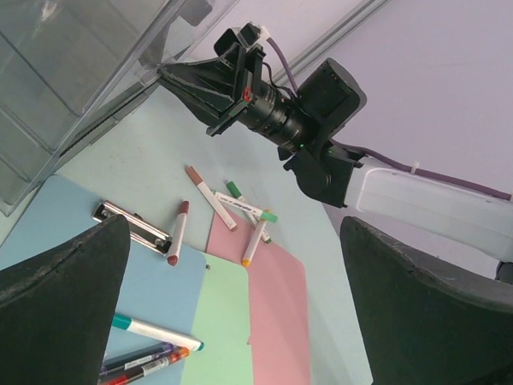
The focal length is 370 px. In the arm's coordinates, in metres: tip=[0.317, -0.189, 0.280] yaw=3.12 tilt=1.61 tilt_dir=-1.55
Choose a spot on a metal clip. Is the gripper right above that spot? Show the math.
Metal clip: at (145, 234)
Going straight down, the gripper lands at: (11, 367)
Error right in the image ≈ 0.087 m
Error up in the image ≈ 0.162 m
Image right, in the arm's axes = (cos(yaw), sin(yaw)) = (cos(3.12), sin(3.12)) = (-1.000, 0.022)
Image up, in the arm's axes = (-sin(yaw), cos(yaw)) = (-0.022, -1.000)
Move = error right * image right + error up * image up = 0.087 * (-1.000, 0.022) + 0.162 * (-0.022, -1.000) = (-0.091, -0.160) m
New position = tip + move = (0.317, -0.189) + (-0.091, -0.160) = (0.226, -0.349) m
Length of the move = sqrt((-0.091)^2 + (-0.160)^2) = 0.184 m
Lined up (within 0.02 m)? 0.184 >= 0.02, so no
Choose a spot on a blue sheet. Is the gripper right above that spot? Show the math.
Blue sheet: at (161, 287)
Going straight down, the gripper lands at: (11, 367)
Error right in the image ≈ 0.123 m
Error up in the image ≈ 0.110 m
Image right, in the arm's axes = (cos(yaw), sin(yaw)) = (cos(3.12), sin(3.12)) = (-1.000, 0.022)
Image up, in the arm's axes = (-sin(yaw), cos(yaw)) = (-0.022, -1.000)
Move = error right * image right + error up * image up = 0.123 * (-1.000, 0.022) + 0.110 * (-0.022, -1.000) = (-0.125, -0.107) m
New position = tip + move = (0.317, -0.189) + (-0.125, -0.107) = (0.192, -0.296) m
Length of the move = sqrt((-0.125)^2 + (-0.107)^2) = 0.165 m
Lined up (within 0.02 m)? 0.165 >= 0.02, so no
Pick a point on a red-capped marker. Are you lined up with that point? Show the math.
Red-capped marker: at (173, 254)
Going straight down, the gripper lands at: (11, 367)
Error right in the image ≈ 0.119 m
Error up in the image ≈ 0.142 m
Image right, in the arm's axes = (cos(yaw), sin(yaw)) = (cos(3.12), sin(3.12)) = (-1.000, 0.022)
Image up, in the arm's axes = (-sin(yaw), cos(yaw)) = (-0.022, -1.000)
Move = error right * image right + error up * image up = 0.119 * (-1.000, 0.022) + 0.142 * (-0.022, -1.000) = (-0.122, -0.139) m
New position = tip + move = (0.317, -0.189) + (-0.122, -0.139) = (0.195, -0.328) m
Length of the move = sqrt((-0.122)^2 + (-0.139)^2) = 0.185 m
Lined up (within 0.02 m)? 0.185 >= 0.02, so no
